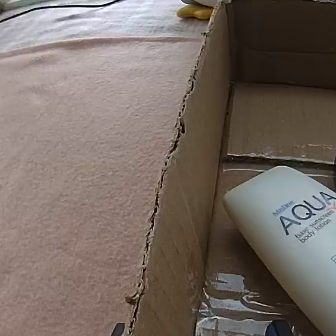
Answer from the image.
**Question:** How far away does the point at (141,195) sit from the point where this was shot? No need to be exact.
**Answer:** That's 7in.

**Question:** How far away does the point at (335,254) sit from the point where this was shot? No need to be exact.
**Answer:** Depth: 4in.

**Question:** Is the point at (8,22) or is the point at (157,47) the farther one from the camera?
**Answer:** The point at (8,22).

**Question:** Which object has the greater depth, the point at (219,3) or the point at (136,113)?
**Answer:** Farther: the point at (136,113)

**Question:** Judge whether the point at (334,139) lies more than 4in away from the camera.
**Answer:** Yes

**Question:** How far is the point at (335,254) away from the point at (157,47)? No need to be exact.
**Answer:** Roughly 10in.

